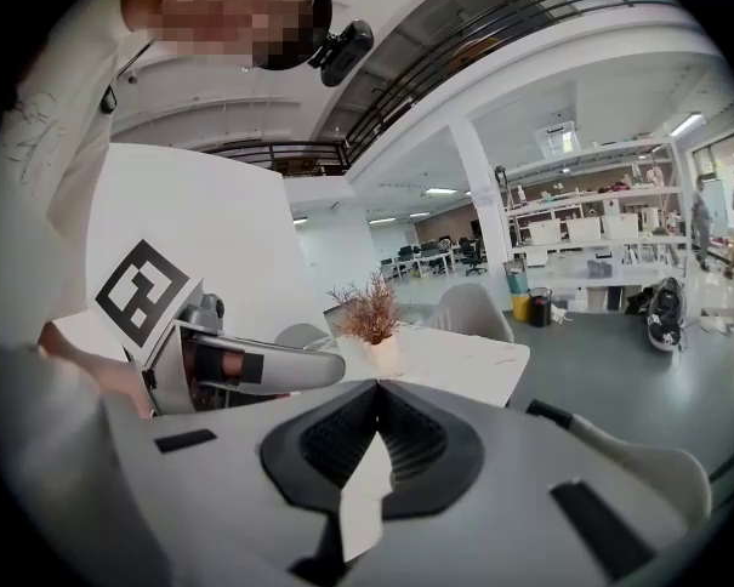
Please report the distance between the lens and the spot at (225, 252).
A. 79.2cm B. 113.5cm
B. 113.5cm
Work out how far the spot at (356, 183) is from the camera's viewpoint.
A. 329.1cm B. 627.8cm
A. 329.1cm
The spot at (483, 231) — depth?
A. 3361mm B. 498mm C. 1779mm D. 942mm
C. 1779mm
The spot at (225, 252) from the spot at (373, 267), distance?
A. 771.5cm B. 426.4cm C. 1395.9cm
B. 426.4cm
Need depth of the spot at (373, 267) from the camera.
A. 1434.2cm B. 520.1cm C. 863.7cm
B. 520.1cm
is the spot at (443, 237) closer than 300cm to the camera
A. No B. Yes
A. No
